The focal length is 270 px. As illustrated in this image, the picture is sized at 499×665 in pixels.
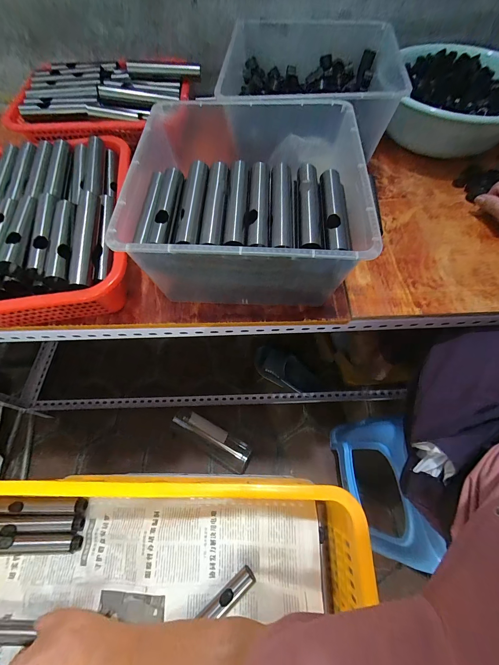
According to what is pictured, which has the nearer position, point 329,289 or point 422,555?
point 329,289

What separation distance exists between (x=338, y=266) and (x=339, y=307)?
0.418 feet

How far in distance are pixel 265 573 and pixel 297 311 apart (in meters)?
0.41

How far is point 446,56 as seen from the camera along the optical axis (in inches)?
22.47

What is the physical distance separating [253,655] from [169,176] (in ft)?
1.64

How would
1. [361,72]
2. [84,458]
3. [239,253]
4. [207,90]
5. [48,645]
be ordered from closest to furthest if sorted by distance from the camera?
1. [239,253]
2. [48,645]
3. [361,72]
4. [207,90]
5. [84,458]

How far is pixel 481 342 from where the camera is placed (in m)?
0.46

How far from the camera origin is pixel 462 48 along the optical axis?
0.57m

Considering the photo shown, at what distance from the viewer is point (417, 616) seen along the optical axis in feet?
0.58

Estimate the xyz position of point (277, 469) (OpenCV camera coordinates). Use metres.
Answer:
(0.092, 0.443, 0.889)

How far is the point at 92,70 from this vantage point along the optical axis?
0.56 m

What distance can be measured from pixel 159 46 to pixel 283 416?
109.3 cm

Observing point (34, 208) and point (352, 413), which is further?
point (352, 413)

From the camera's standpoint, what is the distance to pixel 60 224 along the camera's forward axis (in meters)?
0.37

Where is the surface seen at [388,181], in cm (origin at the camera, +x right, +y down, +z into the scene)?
(27.5, -29.9, 54.4)

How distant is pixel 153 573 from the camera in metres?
0.43

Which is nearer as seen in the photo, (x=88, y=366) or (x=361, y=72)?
(x=361, y=72)

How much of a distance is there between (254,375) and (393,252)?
741mm

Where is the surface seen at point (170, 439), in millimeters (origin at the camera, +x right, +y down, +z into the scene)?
(-278, 374, 964)

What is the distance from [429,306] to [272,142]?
0.38 m

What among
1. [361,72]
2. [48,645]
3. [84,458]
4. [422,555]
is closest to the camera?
[48,645]

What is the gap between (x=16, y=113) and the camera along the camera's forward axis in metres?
0.49

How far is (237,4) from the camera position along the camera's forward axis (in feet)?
1.73
